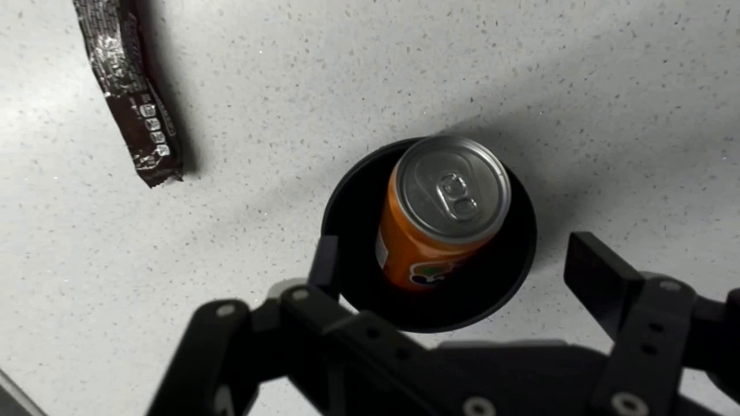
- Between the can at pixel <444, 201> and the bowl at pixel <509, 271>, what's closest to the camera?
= can
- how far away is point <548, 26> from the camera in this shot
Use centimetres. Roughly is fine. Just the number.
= 25
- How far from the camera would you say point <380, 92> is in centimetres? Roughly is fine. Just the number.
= 27
